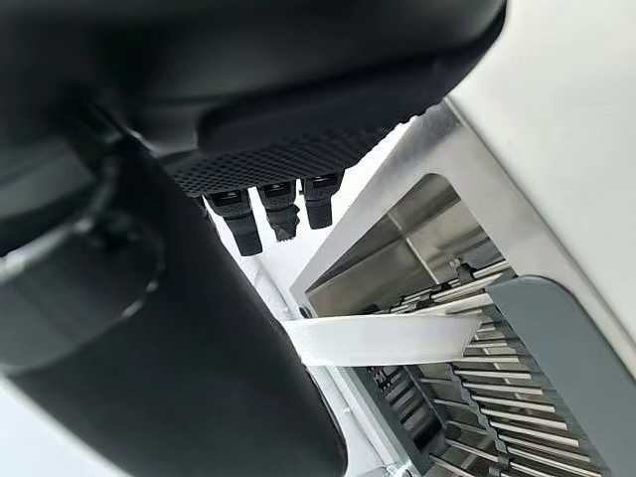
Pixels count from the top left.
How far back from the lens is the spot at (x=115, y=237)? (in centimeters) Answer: Around 4.0cm.
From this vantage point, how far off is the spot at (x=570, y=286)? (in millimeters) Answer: Around 125mm.
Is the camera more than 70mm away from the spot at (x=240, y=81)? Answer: Nope.
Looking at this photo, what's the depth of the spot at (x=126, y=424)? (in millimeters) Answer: Around 46mm.
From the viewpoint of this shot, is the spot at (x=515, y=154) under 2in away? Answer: Nope.
